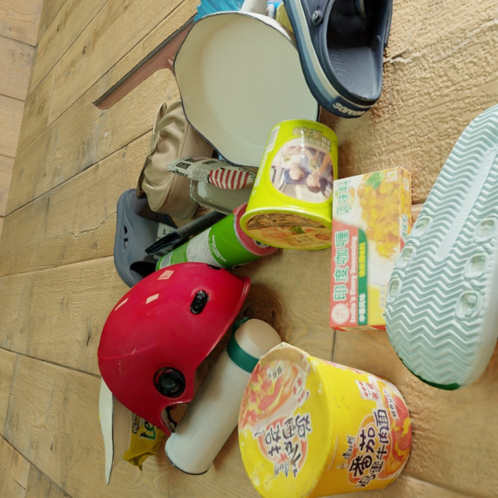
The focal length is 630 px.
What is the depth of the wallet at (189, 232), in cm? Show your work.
Edge pixels: (147, 254), (222, 212)
Real size parallel to the image plane: about 12.9 cm
Size in the image = sqrt((222 - 147)^2 + (254 - 212)^2) = 86 px
Distance = focal length * real size / size in the image = 630 * 12.9 / 86 = 94.5 cm
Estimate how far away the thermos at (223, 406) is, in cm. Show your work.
Edge pixels: (268, 323), (179, 470)
Real size parallel to the image plane: about 21.6 cm
Size in the image = sqrt((268 - 179)^2 + (470 - 323)^2) = 172 px
Distance = focal length * real size / size in the image = 630 * 21.6 / 172 = 79.1 cm
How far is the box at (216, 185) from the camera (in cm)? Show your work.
Edge pixels: (166, 168), (250, 194)
Real size parallel to the image plane: about 12.2 cm
Size in the image = sqrt((250 - 166)^2 + (194 - 168)^2) = 88 px
Distance = focal length * real size / size in the image = 630 * 12.2 / 88 = 87.3 cm
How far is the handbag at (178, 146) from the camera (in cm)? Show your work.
Edge pixels: (180, 99), (149, 207)
Real size parallel to the image plane: about 18.2 cm
Size in the image = sqrt((180 - 149)^2 + (207 - 99)^2) = 112 px
Distance = focal length * real size / size in the image = 630 * 18.2 / 112 = 102.4 cm
